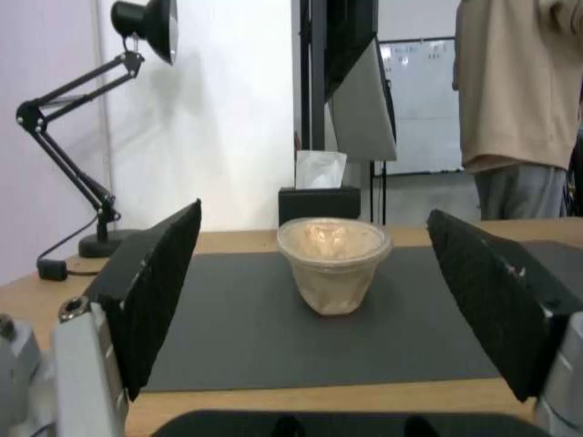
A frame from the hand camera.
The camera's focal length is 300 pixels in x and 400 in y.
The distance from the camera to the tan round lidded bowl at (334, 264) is 31.4 centimetres.
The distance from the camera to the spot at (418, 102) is 280.3 centimetres.
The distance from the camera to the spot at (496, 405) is 24.0 centimetres.
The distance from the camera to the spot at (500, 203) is 116.3 centimetres.
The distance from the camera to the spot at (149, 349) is 8.7 centimetres.
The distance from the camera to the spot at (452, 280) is 11.1 centimetres.
